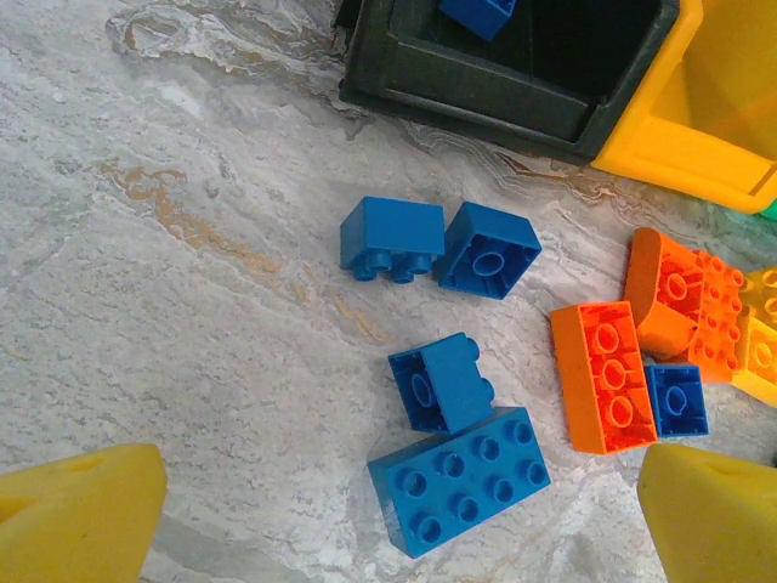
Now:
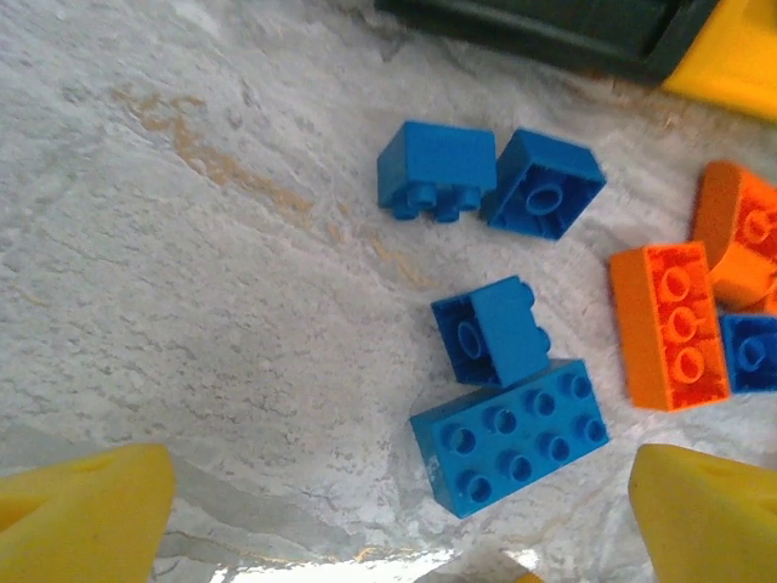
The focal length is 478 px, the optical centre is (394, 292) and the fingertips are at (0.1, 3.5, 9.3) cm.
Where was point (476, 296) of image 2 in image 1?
[426, 351]
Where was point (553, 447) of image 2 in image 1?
[498, 489]
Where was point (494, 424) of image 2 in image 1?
[444, 468]
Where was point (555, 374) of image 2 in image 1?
[500, 421]
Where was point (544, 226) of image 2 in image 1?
[490, 286]
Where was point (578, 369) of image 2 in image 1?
[521, 416]
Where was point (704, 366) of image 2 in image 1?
[634, 412]
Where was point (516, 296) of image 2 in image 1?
[462, 351]
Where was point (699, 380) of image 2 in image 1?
[630, 425]
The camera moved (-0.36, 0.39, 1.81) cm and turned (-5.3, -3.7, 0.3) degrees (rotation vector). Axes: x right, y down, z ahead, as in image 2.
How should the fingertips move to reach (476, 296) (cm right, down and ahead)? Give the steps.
In image 1: (426, 351)
Lens distortion: small
Corrected for the turn = (426, 351) rotated by (5.3, 3.7, -0.3) degrees = (457, 306)
Shift in x = 457 - 476 = -19 px
Pixels from centre = 457 - 394 = 63 px
Depth = (focal length · move right - pixels from centre · move ahead) / shift = (478 · (-0.36) - 63 · 1.81) / (-19) = (-172.08 - 114.03) / (-19) = -286.11 / (-19) = 15.1 cm
Right of the camera = (x - centre x) · depth / focal length = (476 - 394) · 15.1 / 478 = 2.6 cm
Down from the camera = (y - centre y) · depth / focal length = (296 - 292) · 15.1 / 478 = 0.1 cm
From the fingertips = (right, down, depth) - fingertips = (2.6, 0.1, 15.1) - (0.1, 3.5, 9.3) = (2.5, -3.4, 5.8) cm
Is that point where the fingertips would close? no
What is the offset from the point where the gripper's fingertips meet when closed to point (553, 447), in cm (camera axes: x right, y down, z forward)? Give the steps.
In image 1: (498, 489)
Lens distortion: small
Corrected for the turn = (498, 489) rotated by (5.3, 3.7, -0.3) degrees = (528, 441)
Shift in x = 528 - 553 = -25 px
Pixels from centre = 528 - 394 = 134 px
Depth = (focal length · move right - pixels from centre · move ahead) / shift = (478 · (-0.36) - 134 · 1.81) / (-25) = (-172.08 - 242.54) / (-25) = -414.62 / (-25) = 16.6 cm
Right of the camera = (x - centre x) · depth / focal length = (553 - 394) · 16.6 / 478 = 5.5 cm
Down from the camera = (y - centre y) · depth / focal length = (447 - 292) · 16.6 / 478 = 5.4 cm
From the fingertips = (right, down, depth) - fingertips = (5.5, 5.4, 16.6) - (0.1, 3.5, 9.3) = (5.4, 1.9, 7.3) cm
Is that point where the fingertips would close? no
